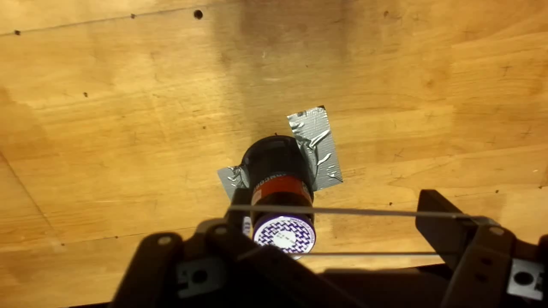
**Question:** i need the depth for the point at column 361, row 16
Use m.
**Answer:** 0.343 m.

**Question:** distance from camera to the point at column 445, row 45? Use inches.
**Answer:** 14.3 in.

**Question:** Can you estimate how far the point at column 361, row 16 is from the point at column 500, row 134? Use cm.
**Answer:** 25.6 cm.

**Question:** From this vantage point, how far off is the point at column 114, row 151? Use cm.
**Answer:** 41.7 cm.

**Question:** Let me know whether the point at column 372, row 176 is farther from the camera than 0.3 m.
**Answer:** Yep.

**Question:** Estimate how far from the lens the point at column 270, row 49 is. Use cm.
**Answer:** 35.8 cm.

